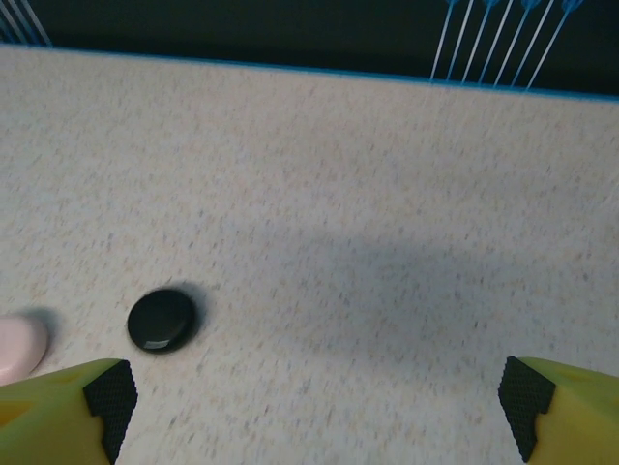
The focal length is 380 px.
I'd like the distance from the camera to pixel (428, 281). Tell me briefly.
Pixel (428, 281) appears at a camera distance of 293 millimetres.
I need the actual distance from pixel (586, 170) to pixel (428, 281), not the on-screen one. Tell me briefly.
The straight-line distance between pixel (586, 170) and pixel (428, 281) is 203 millimetres.
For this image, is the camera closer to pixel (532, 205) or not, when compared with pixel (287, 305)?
no
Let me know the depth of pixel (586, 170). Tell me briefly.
Measured from the camera, pixel (586, 170) is 353 millimetres away.
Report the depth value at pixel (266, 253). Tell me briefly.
Seen from the camera, pixel (266, 253) lies at a depth of 310 millimetres.
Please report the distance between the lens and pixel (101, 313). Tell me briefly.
From the viewpoint of this photo, pixel (101, 313) is 283 millimetres away.
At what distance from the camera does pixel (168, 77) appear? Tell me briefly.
Pixel (168, 77) has a depth from the camera of 444 millimetres.
